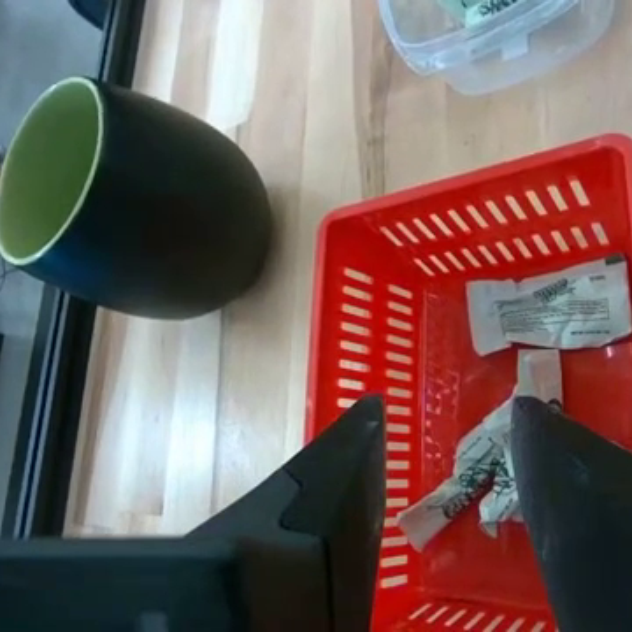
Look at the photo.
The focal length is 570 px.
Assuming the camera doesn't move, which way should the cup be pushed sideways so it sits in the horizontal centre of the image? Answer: right
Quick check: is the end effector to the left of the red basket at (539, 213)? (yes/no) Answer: yes
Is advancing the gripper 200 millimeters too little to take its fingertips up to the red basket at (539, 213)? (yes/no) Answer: no
